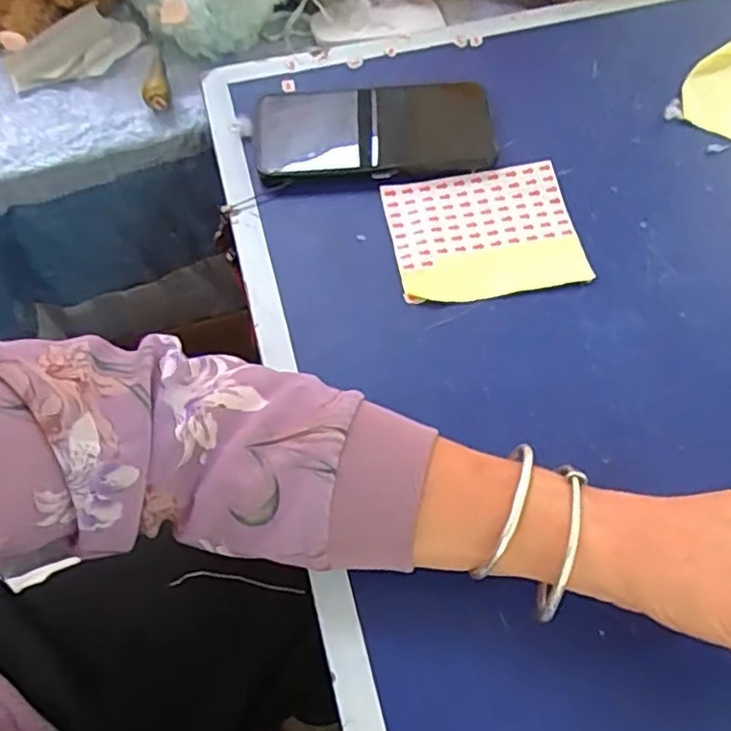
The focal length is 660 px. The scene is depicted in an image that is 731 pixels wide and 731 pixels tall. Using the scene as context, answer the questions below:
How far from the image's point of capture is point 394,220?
445mm

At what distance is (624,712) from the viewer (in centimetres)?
30.1

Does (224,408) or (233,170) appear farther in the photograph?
(233,170)

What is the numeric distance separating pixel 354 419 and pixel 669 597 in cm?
15.1

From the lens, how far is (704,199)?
0.446 meters

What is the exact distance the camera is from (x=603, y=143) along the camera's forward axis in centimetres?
46.9

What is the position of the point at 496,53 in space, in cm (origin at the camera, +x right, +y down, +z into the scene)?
(10.3, -24.4, 52.0)

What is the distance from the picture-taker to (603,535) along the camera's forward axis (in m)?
0.262

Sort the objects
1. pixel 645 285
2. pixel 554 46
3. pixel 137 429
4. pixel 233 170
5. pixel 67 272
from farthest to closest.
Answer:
pixel 67 272 > pixel 554 46 > pixel 233 170 > pixel 645 285 > pixel 137 429

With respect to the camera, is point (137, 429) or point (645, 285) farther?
point (645, 285)

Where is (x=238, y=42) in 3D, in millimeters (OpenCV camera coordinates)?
(-102, -261, 549)

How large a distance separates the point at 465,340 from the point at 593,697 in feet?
0.666

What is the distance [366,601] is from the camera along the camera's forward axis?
32.1 centimetres

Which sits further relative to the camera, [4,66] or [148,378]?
[4,66]

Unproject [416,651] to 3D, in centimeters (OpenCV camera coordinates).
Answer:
(2.5, 13.8, 31.6)

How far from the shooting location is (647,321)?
1.345ft

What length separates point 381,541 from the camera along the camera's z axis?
1.048ft

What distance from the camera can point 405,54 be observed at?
0.521m

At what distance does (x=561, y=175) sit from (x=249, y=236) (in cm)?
22.0

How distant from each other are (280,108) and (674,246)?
0.296 metres

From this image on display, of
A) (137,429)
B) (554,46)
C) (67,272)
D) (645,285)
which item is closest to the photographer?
(137,429)

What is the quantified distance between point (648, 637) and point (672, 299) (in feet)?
0.692

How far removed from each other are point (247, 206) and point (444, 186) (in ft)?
0.437
